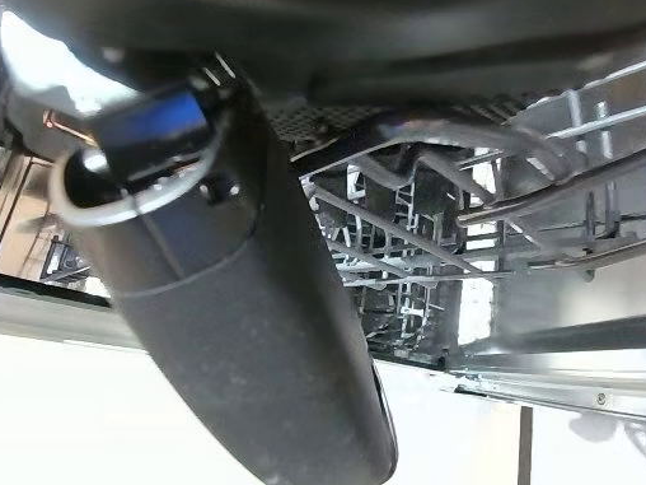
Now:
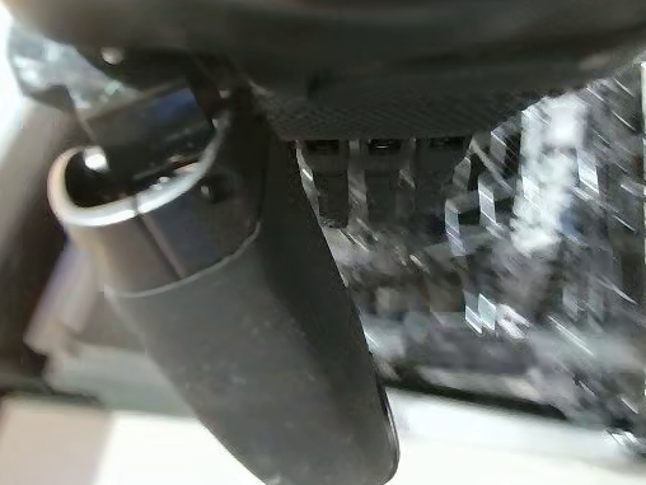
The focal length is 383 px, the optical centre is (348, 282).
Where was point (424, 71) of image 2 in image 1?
on the gripper
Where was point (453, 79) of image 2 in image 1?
on the gripper
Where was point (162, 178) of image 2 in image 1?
on the gripper
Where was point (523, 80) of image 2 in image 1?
on the gripper
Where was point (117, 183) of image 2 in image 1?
on the gripper
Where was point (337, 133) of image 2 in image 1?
on the gripper
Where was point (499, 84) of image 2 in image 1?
on the gripper
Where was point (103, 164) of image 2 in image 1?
on the gripper
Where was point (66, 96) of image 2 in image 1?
on the gripper
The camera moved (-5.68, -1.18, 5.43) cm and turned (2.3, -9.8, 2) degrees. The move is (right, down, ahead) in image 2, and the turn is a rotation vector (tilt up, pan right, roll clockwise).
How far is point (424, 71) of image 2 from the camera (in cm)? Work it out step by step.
Same point in image 1: it moves with the camera, so can't triangulate
Depth: about 5.5 cm
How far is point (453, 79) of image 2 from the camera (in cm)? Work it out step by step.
Same point in image 1: it moves with the camera, so can't triangulate
Depth: about 5.7 cm
